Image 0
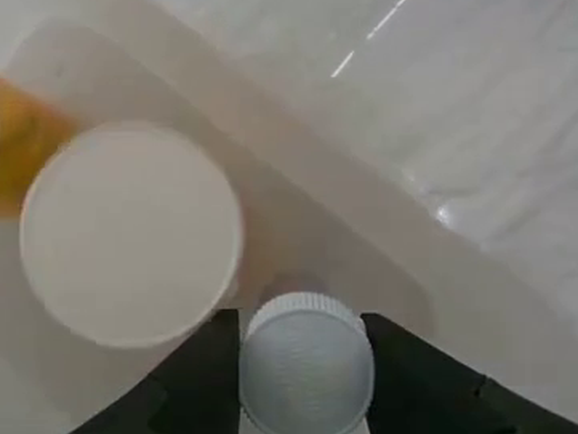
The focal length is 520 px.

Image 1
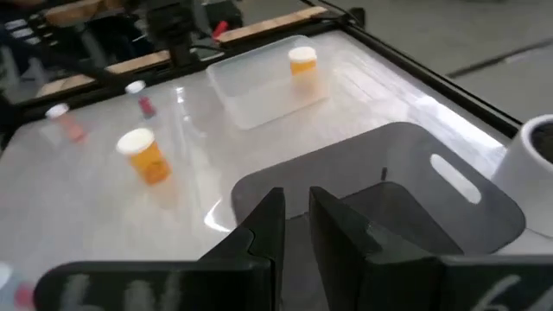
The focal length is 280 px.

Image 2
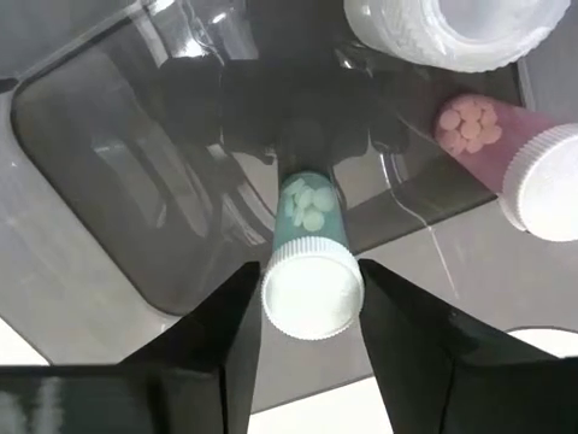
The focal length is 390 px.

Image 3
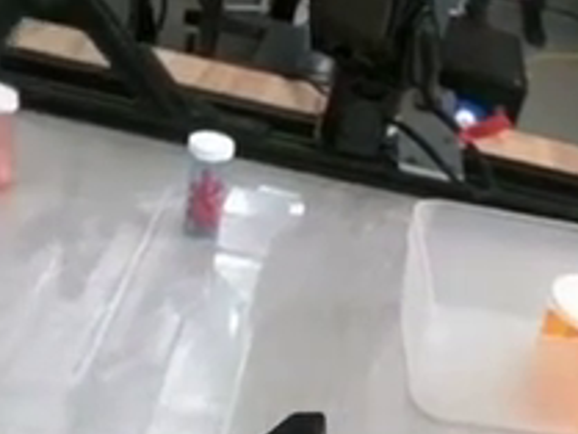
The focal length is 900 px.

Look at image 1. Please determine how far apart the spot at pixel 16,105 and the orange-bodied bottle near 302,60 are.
Straight line: 0.566m.

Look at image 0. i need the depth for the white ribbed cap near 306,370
Somewhere near 0.109m.

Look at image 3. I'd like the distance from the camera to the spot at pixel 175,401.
Close to 0.433m.

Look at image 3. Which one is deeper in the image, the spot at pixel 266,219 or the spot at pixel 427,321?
The spot at pixel 266,219, by depth.

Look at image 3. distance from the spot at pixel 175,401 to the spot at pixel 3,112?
Estimated: 0.220m.

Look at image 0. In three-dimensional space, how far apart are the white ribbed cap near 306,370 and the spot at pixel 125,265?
That's roughly 0.048m.

